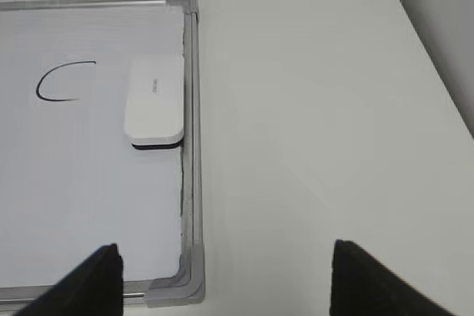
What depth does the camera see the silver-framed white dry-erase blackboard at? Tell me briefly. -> Maybe 17.6 inches.
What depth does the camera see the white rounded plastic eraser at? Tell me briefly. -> Maybe 17.1 inches.
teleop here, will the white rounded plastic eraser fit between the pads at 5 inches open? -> yep
